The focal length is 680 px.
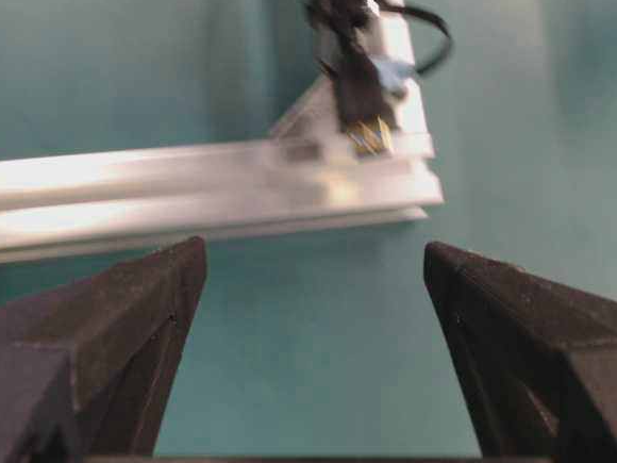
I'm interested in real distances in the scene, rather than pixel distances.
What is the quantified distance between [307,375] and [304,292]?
0.03 meters

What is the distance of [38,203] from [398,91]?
13.8 centimetres

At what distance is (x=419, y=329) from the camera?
0.27 m

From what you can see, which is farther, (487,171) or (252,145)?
(487,171)

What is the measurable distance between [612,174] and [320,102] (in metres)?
0.14

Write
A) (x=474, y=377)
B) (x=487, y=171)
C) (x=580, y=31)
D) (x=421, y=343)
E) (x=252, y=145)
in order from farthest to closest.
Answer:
(x=580, y=31) > (x=487, y=171) > (x=421, y=343) > (x=252, y=145) > (x=474, y=377)

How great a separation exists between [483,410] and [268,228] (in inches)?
5.76

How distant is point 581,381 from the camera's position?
8.8 cm

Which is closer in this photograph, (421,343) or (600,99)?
(421,343)

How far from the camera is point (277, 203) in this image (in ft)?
0.81

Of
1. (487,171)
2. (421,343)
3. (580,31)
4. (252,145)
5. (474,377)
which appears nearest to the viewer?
(474,377)

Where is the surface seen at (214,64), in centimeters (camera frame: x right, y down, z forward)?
(-4.0, -7.1, 28.8)

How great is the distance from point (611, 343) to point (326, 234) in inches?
7.30

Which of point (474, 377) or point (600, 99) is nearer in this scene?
point (474, 377)

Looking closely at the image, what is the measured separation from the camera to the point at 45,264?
0.825 ft

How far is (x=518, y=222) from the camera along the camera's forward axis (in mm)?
290

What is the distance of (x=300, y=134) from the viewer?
0.847ft

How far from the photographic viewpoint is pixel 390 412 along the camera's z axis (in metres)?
0.26

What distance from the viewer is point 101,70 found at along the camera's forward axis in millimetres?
279

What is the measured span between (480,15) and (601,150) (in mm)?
84

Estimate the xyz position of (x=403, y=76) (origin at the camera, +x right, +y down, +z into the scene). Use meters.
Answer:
(0.036, -0.059, 0.258)

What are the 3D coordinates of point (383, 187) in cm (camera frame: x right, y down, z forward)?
(2.8, -1.6, 25.4)

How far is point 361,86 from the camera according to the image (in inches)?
9.00
